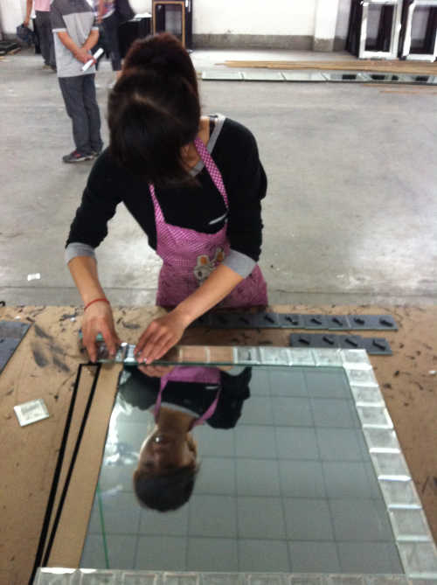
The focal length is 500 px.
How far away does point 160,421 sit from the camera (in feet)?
3.24

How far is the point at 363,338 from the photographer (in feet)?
4.07

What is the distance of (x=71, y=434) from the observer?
96 cm

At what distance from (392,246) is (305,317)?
183cm

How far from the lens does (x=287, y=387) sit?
1069 mm

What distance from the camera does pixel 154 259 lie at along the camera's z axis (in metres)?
2.84

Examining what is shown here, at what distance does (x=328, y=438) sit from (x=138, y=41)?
2.80 feet

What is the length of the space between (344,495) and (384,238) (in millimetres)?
2395

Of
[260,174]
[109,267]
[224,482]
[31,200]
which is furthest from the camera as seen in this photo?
[31,200]

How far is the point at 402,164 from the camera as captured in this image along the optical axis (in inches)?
157

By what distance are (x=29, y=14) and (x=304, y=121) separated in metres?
4.14

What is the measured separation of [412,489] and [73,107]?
3.62 meters

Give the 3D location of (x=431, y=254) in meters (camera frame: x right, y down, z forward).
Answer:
(1.22, -0.22, 2.87)

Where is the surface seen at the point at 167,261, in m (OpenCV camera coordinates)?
(-0.15, -0.09, 1.46)

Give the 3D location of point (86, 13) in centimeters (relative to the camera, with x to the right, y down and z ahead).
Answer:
(-90, -190, 339)

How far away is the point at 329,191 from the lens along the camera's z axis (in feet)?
11.7

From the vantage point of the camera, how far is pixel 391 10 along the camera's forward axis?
7500 millimetres

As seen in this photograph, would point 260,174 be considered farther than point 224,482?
Yes

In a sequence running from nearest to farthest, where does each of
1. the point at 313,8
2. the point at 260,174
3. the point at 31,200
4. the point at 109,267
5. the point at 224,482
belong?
the point at 224,482 → the point at 260,174 → the point at 109,267 → the point at 31,200 → the point at 313,8

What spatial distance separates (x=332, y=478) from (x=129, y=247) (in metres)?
2.25

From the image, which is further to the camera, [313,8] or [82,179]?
[313,8]

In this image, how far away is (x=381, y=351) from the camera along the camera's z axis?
3.92 feet

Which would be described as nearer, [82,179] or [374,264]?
[374,264]
